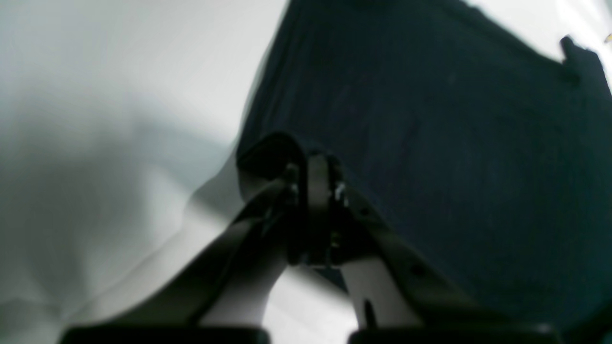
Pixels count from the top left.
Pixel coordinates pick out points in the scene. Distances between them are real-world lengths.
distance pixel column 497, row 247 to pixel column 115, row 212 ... 33 cm
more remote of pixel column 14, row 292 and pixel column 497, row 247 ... pixel column 497, row 247
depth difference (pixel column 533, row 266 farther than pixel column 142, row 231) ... 10 cm
